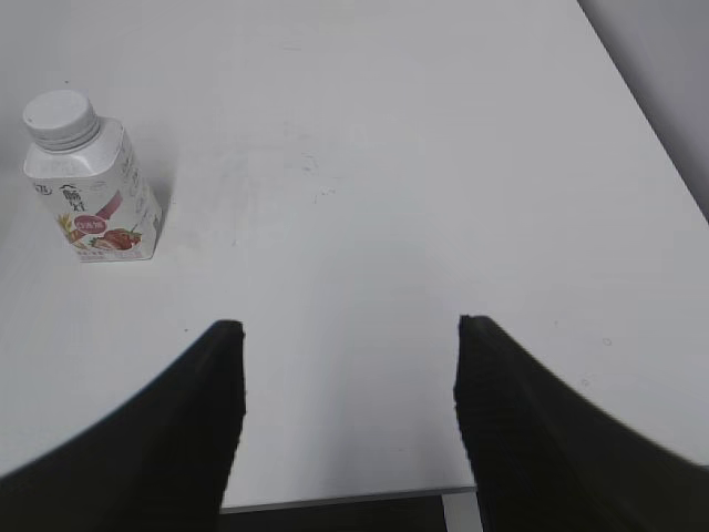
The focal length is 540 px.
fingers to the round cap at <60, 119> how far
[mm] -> 296 mm.
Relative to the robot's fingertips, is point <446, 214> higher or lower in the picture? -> In the picture, point <446, 214> appears higher than the robot's fingertips.
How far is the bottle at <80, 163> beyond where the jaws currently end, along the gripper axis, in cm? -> I'd say 24.1 cm.
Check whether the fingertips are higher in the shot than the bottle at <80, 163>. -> No.
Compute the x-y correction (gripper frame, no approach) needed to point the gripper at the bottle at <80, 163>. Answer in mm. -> Go 167 mm to the left and 22 mm down.
